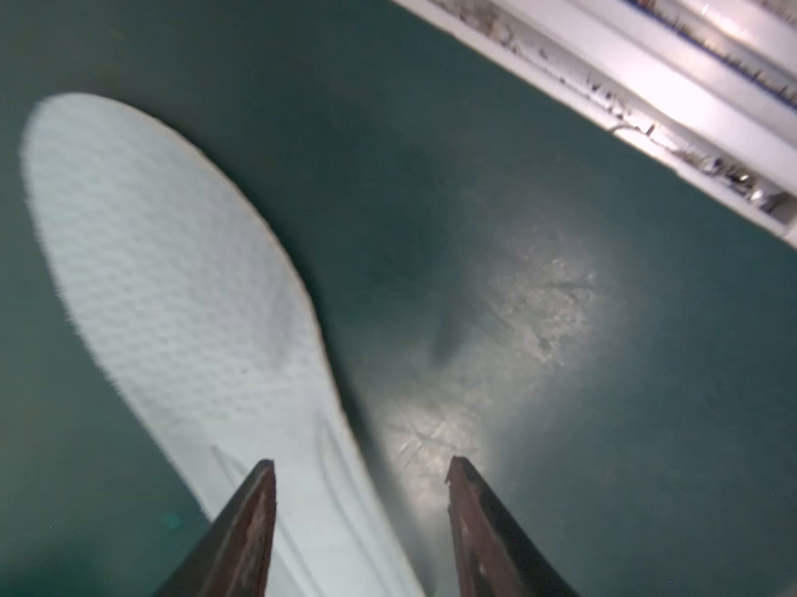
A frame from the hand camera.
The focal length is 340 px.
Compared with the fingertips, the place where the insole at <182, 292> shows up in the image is higher.
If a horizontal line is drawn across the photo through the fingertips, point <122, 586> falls below it.
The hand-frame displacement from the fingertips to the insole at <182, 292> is 6.5 cm to the left, 3.3 cm up and 4.6 cm forward.
